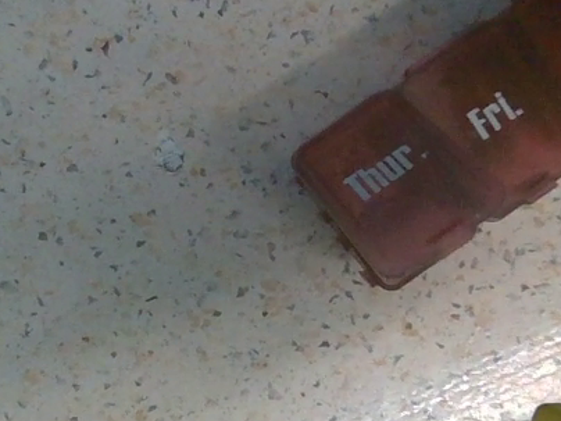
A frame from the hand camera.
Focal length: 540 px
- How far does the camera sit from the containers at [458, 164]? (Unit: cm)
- About 12.2 cm
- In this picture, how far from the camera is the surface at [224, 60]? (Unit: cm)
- About 14.1 cm
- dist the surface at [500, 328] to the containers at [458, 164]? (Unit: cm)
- About 5.4 cm
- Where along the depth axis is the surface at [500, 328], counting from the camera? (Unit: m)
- About 0.149 m
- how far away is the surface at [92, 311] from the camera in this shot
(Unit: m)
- About 0.143 m
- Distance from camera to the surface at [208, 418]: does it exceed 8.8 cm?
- Yep
